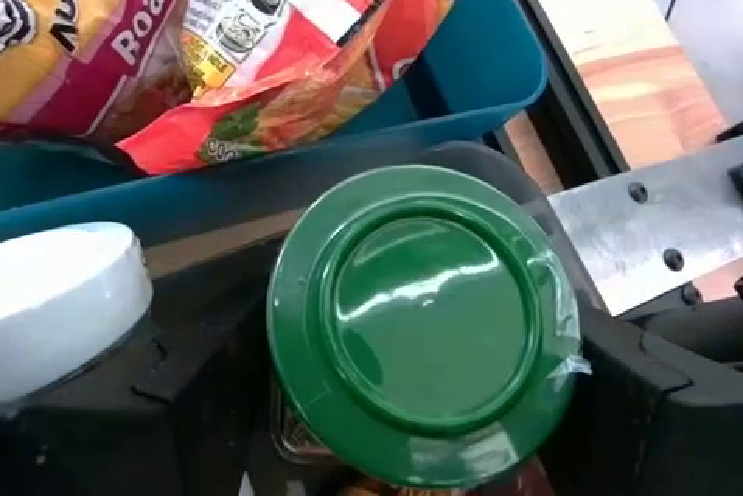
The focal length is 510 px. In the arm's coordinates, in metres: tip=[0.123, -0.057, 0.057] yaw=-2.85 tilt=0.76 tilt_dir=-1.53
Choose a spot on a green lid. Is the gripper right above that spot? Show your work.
Green lid: pixel (418, 317)
Spot straight below the gripper: (395, 300)
Offset right in the image ≈ -0.009 m (measured parallel to the ground, though from here the point appears right of the landing spot)
Offset up in the image ≈ -0.009 m
Image right, in the arm's axes = (cos(yaw), sin(yaw)) = (cos(-2.85), sin(-2.85)) = (-0.958, -0.287)
Image up, in the arm's axes = (-sin(yaw), cos(yaw)) = (0.287, -0.958)
Move = offset right × image right + offset up × image up = -0.009 × (-0.958, -0.287) + (-0.009) × (0.287, -0.958) = (0.006, 0.011) m
New position = tip + move = (0.123, -0.057) + (0.006, 0.011) = (0.129, -0.046) m
Length of the move = √(0.006² + 0.011²) = 0.013 m
Lined up (within 0.02 m)? 0.013 < 0.02, so yes
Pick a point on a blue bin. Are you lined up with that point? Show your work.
Blue bin: pixel (316, 154)
Spot straight below the gripper: (395, 300)
Offset right in the image ≈ -0.016 m
Offset up in the image ≈ 0.039 m
Image right, in the arm's axes = (cos(yaw), sin(yaw)) = (cos(-2.85), sin(-2.85)) = (-0.958, -0.287)
Image up, in the arm's axes = (-sin(yaw), cos(yaw)) = (0.287, -0.958)
Move = offset right × image right + offset up × image up = -0.016 × (-0.958, -0.287) + 0.039 × (0.287, -0.958) = (0.027, -0.033) m
New position = tip + move = (0.123, -0.057) + (0.027, -0.033) = (0.150, -0.090) m
Length of the move = √(0.027² + (-0.033)²) = 0.043 m
Lined up (within 0.02 m)? 0.043 ≥ 0.02, so no
